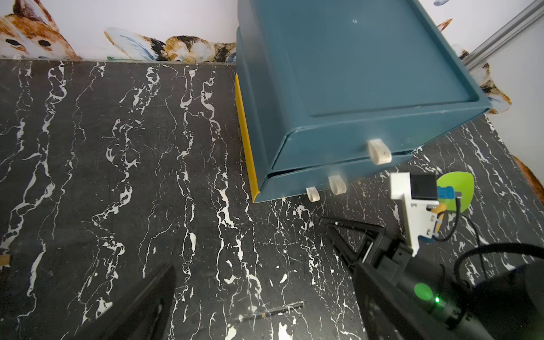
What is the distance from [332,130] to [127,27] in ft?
1.432

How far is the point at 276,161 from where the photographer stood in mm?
168

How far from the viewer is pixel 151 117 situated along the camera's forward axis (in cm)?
35.1

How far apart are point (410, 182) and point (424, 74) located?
131 mm

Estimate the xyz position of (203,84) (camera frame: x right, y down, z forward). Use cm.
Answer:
(-13.0, -15.9, 39.4)

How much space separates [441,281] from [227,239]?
27.3cm

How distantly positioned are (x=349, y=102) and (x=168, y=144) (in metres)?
0.306

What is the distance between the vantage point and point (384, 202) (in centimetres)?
36.7

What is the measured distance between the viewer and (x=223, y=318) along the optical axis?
10.35 inches

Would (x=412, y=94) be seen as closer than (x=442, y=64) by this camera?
Yes

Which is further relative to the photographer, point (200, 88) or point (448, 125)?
point (200, 88)

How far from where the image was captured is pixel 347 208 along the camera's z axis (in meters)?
0.349

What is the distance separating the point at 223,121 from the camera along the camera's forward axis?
0.371 meters

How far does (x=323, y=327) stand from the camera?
27.8cm

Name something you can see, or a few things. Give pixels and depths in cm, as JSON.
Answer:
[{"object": "teal drawer cabinet", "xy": [353, 73], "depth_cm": 15.5}]

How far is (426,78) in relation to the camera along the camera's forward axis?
0.544ft

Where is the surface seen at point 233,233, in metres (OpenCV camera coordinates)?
(-0.052, 0.101, 0.303)

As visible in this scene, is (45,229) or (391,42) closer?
(391,42)
